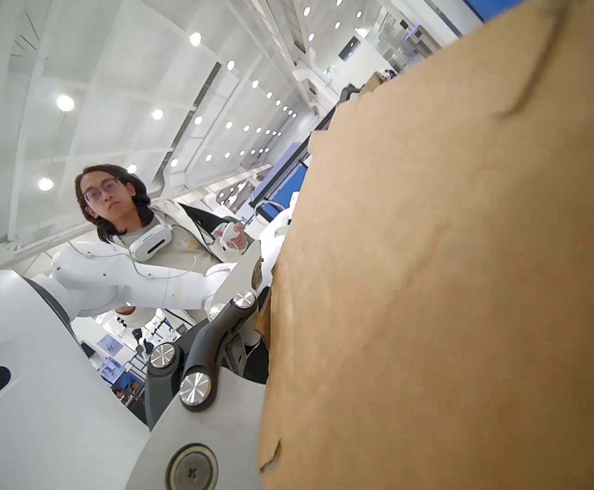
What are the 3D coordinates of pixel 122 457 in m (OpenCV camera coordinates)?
(-0.205, 0.278, 0.273)

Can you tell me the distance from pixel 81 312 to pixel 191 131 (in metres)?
5.089

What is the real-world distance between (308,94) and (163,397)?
19.093ft

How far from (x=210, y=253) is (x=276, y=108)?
5055 millimetres

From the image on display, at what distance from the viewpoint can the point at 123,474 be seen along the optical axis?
10.27 inches

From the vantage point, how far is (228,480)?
47 mm

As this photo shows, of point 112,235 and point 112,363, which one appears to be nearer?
point 112,235

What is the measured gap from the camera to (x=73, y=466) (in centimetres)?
23.0

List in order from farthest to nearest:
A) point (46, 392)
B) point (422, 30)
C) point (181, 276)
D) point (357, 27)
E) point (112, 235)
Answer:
1. point (357, 27)
2. point (422, 30)
3. point (112, 235)
4. point (181, 276)
5. point (46, 392)

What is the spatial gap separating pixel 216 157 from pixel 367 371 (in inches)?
223.47

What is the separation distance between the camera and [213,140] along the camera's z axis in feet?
16.299

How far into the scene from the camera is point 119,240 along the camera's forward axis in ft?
2.428

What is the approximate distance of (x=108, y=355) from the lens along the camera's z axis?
339.0 centimetres

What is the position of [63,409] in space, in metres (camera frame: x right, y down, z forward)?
(-0.263, 0.201, 0.253)

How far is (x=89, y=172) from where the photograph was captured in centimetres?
72.8

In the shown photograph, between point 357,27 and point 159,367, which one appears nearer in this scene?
point 159,367

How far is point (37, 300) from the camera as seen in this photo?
29.2 centimetres

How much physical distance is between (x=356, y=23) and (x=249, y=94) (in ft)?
8.693

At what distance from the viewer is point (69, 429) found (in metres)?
0.247

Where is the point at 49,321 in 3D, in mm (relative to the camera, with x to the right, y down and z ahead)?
(-312, 105, 291)

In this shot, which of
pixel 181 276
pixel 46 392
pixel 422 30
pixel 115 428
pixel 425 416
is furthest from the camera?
pixel 422 30

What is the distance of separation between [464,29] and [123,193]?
14.734 ft
